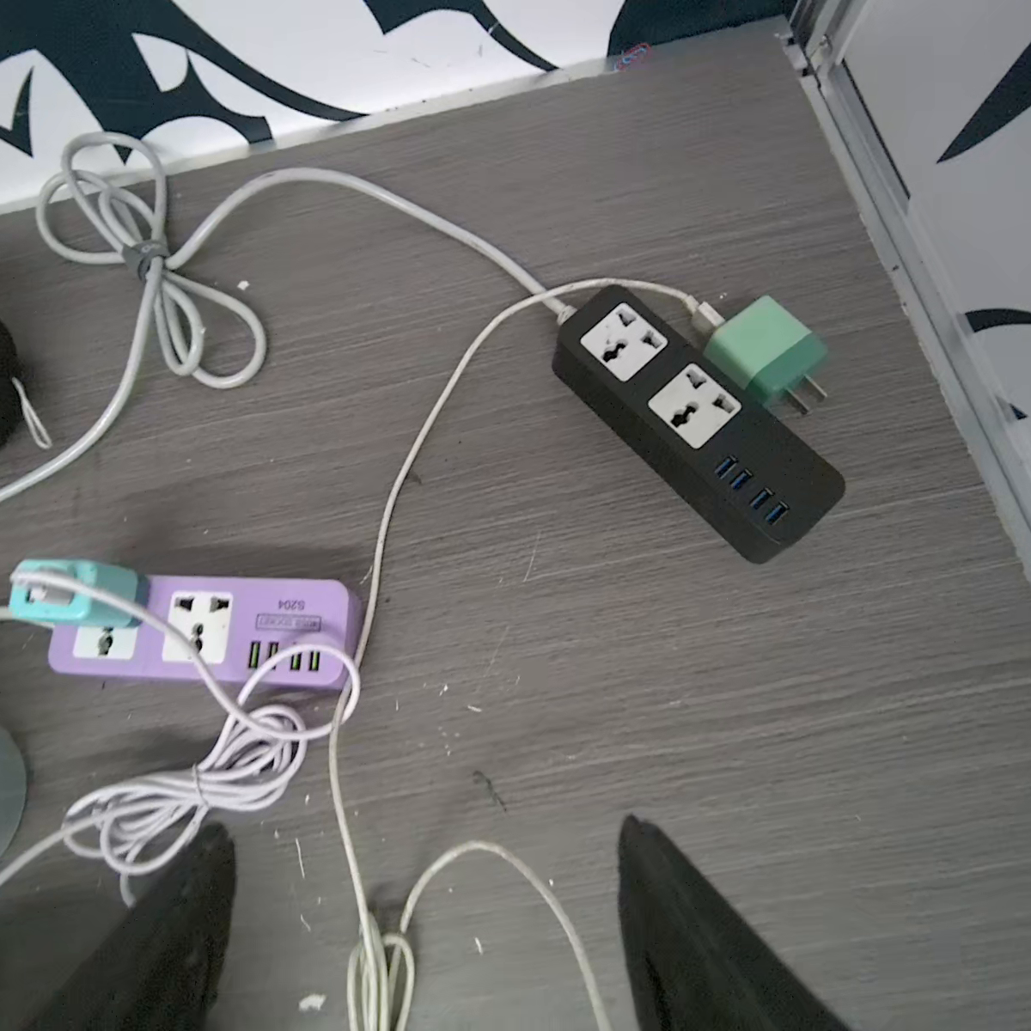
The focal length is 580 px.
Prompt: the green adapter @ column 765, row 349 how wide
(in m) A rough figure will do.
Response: 0.05

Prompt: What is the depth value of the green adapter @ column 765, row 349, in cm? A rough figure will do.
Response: 31

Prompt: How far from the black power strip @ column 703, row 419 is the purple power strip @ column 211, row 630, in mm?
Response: 271

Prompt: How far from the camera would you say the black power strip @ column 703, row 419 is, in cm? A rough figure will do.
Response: 30

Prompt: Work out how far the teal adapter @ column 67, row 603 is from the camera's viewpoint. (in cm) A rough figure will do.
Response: 26

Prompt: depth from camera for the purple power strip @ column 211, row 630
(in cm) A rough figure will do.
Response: 29

